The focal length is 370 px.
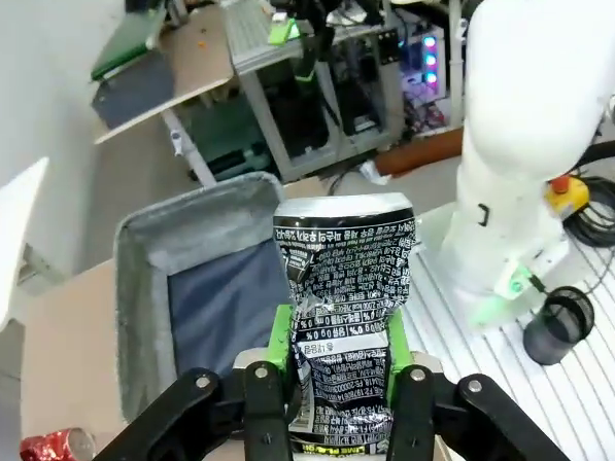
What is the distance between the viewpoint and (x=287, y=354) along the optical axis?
0.12 meters

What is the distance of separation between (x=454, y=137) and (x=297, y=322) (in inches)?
70.10

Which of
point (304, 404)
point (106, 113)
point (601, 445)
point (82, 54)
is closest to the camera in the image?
point (304, 404)

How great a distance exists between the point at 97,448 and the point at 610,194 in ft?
3.06

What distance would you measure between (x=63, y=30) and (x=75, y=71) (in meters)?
0.37

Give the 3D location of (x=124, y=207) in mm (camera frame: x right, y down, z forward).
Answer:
(-1109, -145, 2076)

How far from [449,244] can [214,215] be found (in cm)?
34.8

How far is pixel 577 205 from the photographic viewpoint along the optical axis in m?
0.52

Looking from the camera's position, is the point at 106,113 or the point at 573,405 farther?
the point at 106,113

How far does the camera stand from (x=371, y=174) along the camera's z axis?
1.70 metres

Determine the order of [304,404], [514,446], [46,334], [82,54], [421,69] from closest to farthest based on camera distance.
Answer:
[514,446] → [304,404] → [46,334] → [421,69] → [82,54]

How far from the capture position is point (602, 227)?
517mm

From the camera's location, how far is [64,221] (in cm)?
192.7

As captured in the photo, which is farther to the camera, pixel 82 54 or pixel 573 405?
pixel 82 54

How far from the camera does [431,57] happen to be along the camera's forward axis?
1.77m

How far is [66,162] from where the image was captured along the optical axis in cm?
212.0

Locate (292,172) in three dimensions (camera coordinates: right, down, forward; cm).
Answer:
(-7.1, -26.7, 169.7)

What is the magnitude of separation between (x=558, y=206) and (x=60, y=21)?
122.97 inches

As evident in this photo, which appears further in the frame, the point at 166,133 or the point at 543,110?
the point at 166,133

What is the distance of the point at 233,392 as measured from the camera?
103 millimetres

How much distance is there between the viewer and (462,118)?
1761mm

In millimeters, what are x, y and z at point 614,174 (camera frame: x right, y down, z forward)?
(629, -121, 576)

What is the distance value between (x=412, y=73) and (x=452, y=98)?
10.85 inches
